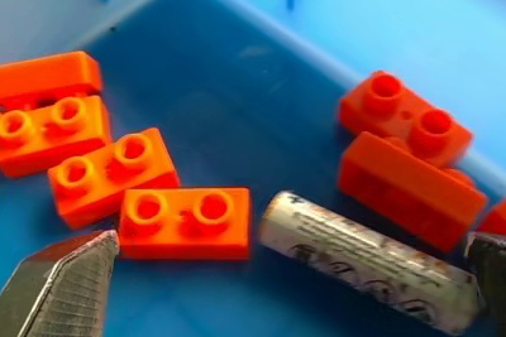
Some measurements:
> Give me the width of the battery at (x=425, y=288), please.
1.4 cm.
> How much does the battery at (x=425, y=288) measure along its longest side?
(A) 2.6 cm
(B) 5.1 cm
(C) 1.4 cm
B
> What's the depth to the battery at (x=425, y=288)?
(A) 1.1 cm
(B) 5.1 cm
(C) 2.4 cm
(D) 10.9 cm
D
